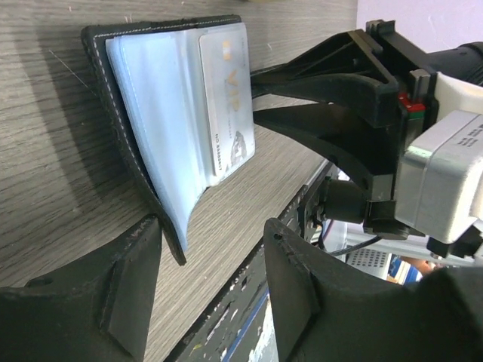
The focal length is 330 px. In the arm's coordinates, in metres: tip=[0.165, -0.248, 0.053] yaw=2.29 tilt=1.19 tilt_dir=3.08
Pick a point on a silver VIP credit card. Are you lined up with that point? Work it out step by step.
Silver VIP credit card: at (222, 44)
Spot straight below the gripper: (172, 216)
Gap right in the picture ≈ 0.053 m
Gap up in the picture ≈ 0.092 m
Picture right, in the arm's axes = (cos(yaw), sin(yaw)) = (cos(2.29), sin(2.29)) = (-0.659, 0.752)
Picture up, in the arm's axes = (-sin(yaw), cos(yaw)) = (-0.752, -0.659)
Move = gap right × picture right + gap up × picture up = 0.053 × (-0.659, 0.752) + 0.092 × (-0.752, -0.659) = (-0.104, -0.021) m
Target = tip + move = (0.165, -0.248) + (-0.104, -0.021) = (0.061, -0.269) m
Distance to move = √((-0.104)² + (-0.021)²) = 0.106 m
Lined up (within 0.02 m)? 0.106 ≥ 0.02, so no
